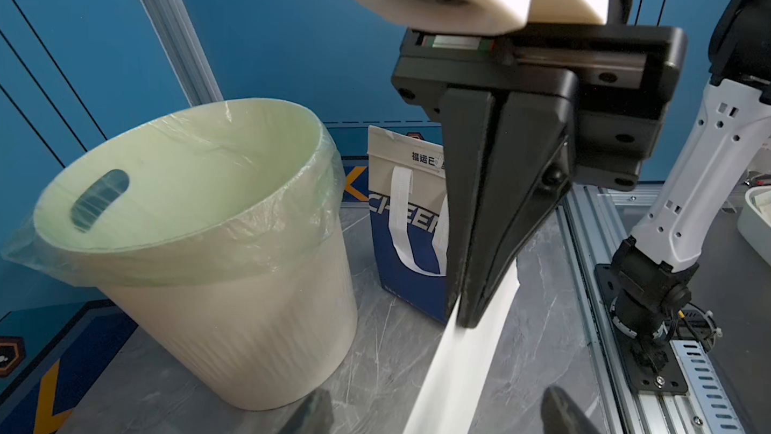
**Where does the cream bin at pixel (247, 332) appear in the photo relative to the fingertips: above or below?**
Above

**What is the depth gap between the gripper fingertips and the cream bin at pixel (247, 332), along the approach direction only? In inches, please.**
8.4 in

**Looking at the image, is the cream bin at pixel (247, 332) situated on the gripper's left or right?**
Left

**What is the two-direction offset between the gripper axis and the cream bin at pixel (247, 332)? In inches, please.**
Left: 7.8 in, down: 7.5 in

